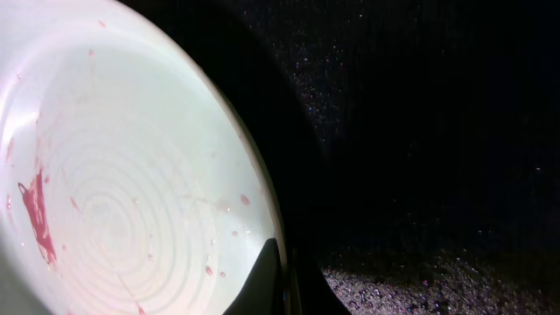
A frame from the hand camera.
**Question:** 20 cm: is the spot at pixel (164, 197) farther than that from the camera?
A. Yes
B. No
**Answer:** B

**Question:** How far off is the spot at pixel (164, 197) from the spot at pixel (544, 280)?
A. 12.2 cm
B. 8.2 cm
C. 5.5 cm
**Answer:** A

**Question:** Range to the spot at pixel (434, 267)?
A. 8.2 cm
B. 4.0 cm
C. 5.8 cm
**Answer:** A

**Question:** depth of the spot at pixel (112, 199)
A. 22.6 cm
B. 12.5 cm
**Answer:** B

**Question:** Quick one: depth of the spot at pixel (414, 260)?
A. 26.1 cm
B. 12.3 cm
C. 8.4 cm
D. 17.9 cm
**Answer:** C

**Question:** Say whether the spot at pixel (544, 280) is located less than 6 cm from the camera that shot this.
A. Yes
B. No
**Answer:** B

